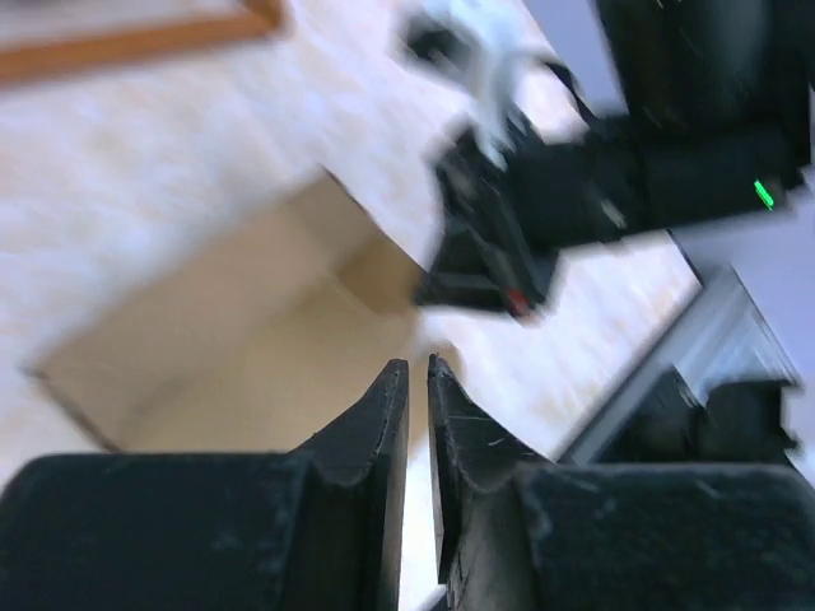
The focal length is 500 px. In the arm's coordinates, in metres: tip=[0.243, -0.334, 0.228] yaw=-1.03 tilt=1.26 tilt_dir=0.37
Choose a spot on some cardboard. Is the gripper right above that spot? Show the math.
Cardboard: pixel (303, 280)
Where the gripper would land: (267, 433)
Error right in the image ≈ -0.008 m (measured in the arm's xy plane; from this camera angle, the point appears right of the landing spot)
Error up in the image ≈ 0.072 m
Image right, in the arm's axes = (cos(yaw), sin(yaw)) = (cos(-1.03), sin(-1.03)) = (0.515, -0.857)
Image up, in the arm's axes = (-sin(yaw), cos(yaw)) = (0.857, 0.515)
Move = error right × image right + error up × image up = -0.008 × (0.515, -0.857) + 0.072 × (0.857, 0.515) = (0.058, 0.044) m
Target = tip + move = (0.243, -0.334) + (0.058, 0.044) = (0.301, -0.290) m
Distance to move = √(0.058² + 0.044²) = 0.073 m
Lined up (within 0.02 m)? 0.073 ≥ 0.02, so no
